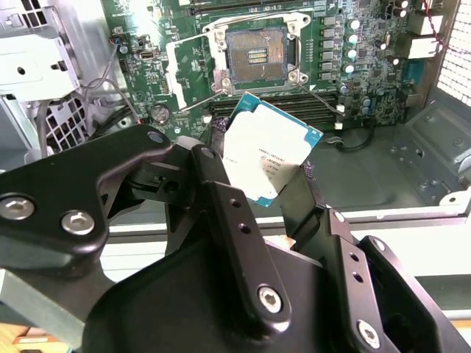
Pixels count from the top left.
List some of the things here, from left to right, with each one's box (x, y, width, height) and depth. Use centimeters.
1. black cable: [89, 106, 43, 34]; 34.5 cm
2. green motherboard: [102, 0, 307, 139]; 30.1 cm
3. metal CPU socket: [226, 27, 61, 57]; 29.0 cm
4. black RAM slot: [303, 118, 32, 13]; 33.3 cm
5. black cable: [335, 118, 41, 35]; 31.6 cm

